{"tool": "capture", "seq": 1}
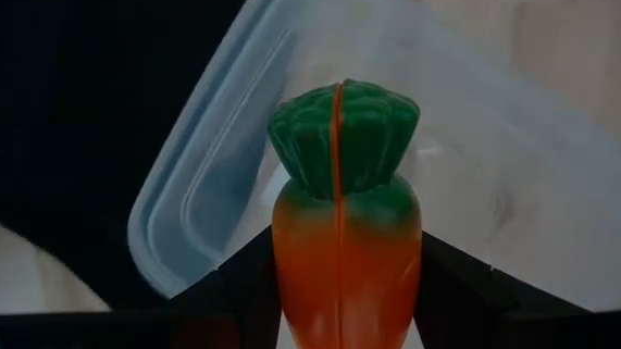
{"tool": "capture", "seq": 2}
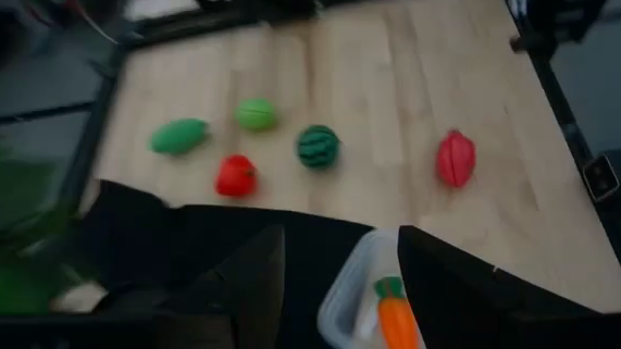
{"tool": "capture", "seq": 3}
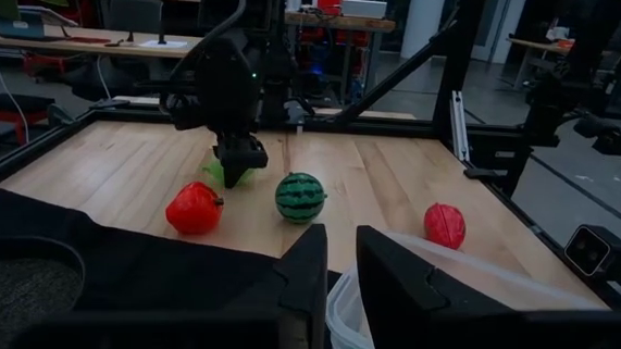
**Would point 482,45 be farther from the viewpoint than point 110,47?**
Yes.

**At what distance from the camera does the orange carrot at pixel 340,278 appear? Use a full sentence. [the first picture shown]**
The image puts the orange carrot at pixel 340,278 at a depth of 7.8 centimeters.

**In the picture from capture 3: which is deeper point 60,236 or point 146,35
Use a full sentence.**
Out of point 60,236 and point 146,35, the one further from the camera is point 146,35.

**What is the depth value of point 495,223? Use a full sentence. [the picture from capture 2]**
From where the picture was taken, point 495,223 is about 42.8 centimeters away.

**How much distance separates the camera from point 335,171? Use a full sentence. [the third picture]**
Seen from the camera, point 335,171 lies at a depth of 60.6 centimeters.

